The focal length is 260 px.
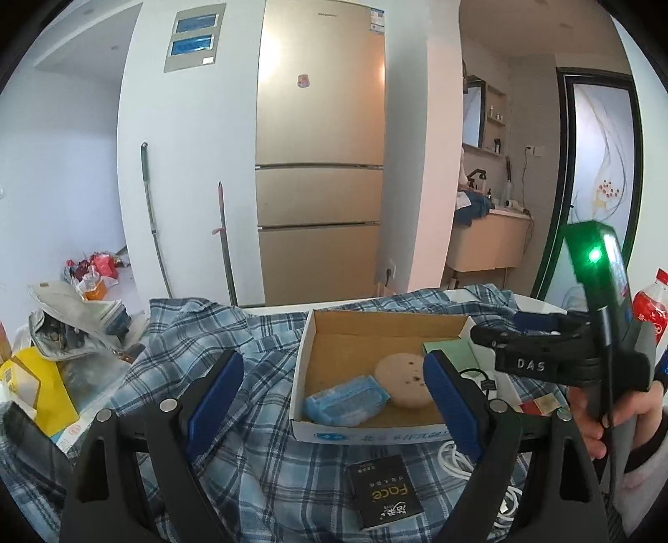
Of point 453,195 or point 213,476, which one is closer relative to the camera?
point 213,476

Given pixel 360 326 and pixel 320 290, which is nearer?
pixel 360 326

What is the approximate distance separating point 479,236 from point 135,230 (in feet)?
6.987

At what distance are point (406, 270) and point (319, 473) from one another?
1313 millimetres

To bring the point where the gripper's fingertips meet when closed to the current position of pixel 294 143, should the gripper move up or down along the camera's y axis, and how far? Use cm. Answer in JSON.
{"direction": "up", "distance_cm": 56.0}

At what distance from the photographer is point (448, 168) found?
114.0cm

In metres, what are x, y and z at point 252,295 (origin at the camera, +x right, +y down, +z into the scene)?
(-0.539, 0.090, 1.641)

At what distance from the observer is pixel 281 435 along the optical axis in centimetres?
21.4

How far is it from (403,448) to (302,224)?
92.5cm

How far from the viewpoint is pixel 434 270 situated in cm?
140.1

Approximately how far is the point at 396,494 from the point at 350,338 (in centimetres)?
23.0

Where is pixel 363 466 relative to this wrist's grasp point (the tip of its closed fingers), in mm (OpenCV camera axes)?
(25, 120, 44)

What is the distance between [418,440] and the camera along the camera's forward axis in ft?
0.669

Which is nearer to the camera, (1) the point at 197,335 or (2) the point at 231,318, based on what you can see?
(1) the point at 197,335

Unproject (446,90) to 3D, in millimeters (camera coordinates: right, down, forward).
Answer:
(571, -974, 941)

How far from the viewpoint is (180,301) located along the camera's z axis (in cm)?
35.0

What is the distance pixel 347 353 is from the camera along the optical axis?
1.087 ft

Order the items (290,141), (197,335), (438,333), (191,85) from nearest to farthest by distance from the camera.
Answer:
1. (197,335)
2. (438,333)
3. (290,141)
4. (191,85)

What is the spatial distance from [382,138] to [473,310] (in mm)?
839

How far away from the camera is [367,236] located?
110.8cm

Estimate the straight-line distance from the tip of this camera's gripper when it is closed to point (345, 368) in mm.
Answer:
191

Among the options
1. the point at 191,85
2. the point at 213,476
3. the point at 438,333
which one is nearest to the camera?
the point at 213,476

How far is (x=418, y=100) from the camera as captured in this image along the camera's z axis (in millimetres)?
1019

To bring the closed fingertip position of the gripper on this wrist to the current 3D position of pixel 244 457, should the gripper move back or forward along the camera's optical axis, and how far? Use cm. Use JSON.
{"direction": "forward", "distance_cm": 4.2}

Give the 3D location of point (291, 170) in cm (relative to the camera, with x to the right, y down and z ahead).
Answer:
(-16.2, -42.9, 91.2)

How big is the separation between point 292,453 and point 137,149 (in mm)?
1690

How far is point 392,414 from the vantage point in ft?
0.801
